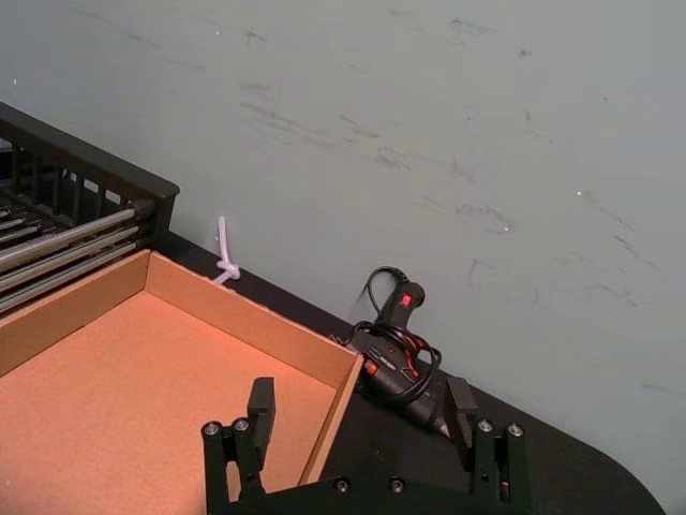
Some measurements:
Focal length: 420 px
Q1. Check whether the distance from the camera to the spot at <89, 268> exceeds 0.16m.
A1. yes

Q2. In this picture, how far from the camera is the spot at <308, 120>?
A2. approximately 0.388m

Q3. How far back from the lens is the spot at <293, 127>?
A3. approximately 0.395m

